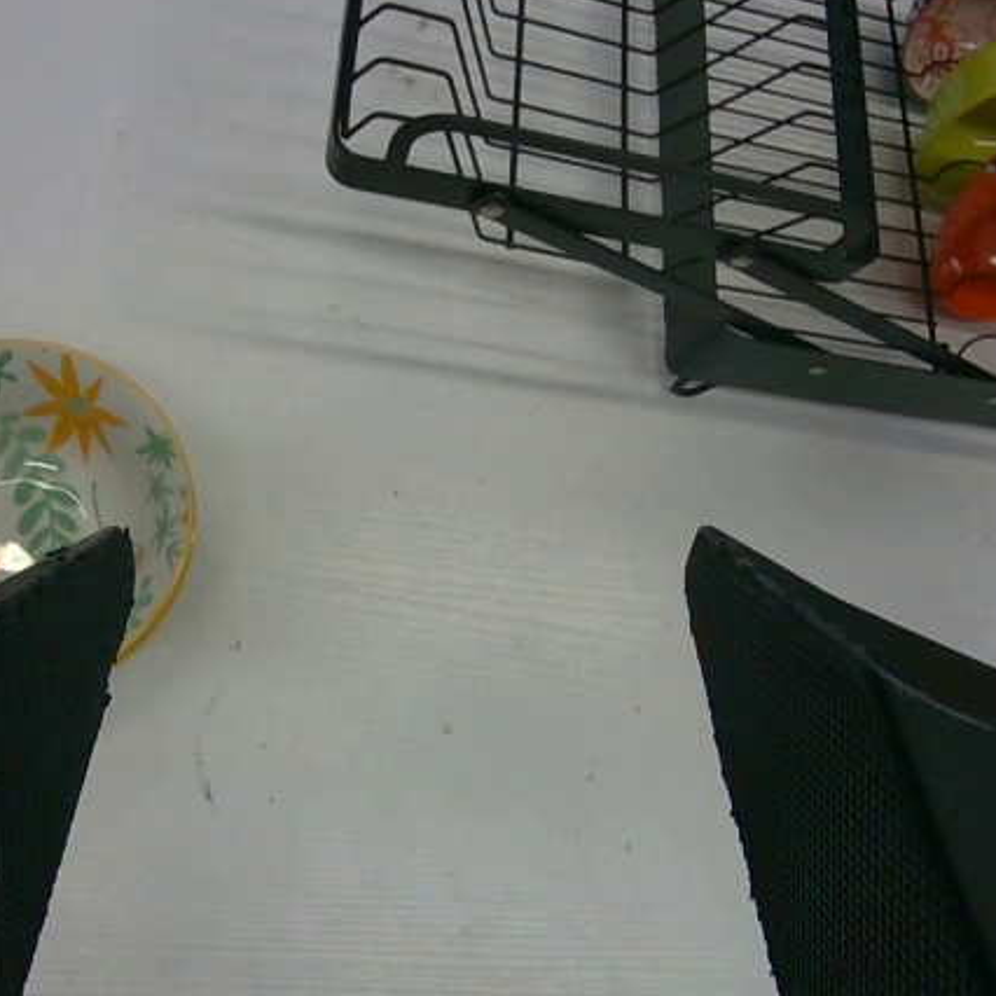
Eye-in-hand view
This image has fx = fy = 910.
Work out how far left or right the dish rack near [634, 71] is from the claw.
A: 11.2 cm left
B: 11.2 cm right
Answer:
B: 11.2 cm right
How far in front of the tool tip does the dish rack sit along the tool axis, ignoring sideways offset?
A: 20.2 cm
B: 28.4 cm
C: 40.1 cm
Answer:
C: 40.1 cm
